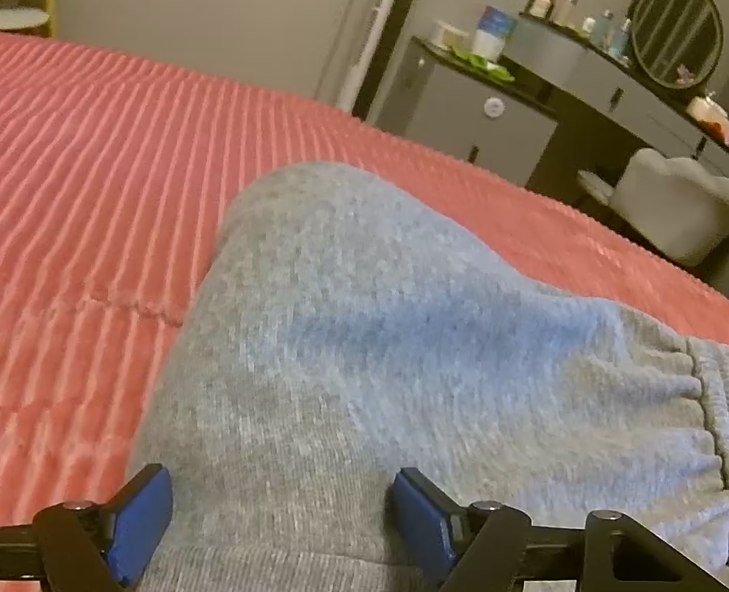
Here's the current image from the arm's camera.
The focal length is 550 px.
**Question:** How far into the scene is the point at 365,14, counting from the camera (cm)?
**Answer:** 153.6 cm.

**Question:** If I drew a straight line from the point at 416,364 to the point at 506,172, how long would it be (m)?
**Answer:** 1.419 m.

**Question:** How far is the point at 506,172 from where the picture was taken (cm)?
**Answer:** 149.4 cm.

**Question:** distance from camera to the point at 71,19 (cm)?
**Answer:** 152.9 cm.

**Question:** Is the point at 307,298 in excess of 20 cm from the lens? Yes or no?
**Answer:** No.

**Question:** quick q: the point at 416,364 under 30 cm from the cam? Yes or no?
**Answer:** Yes.

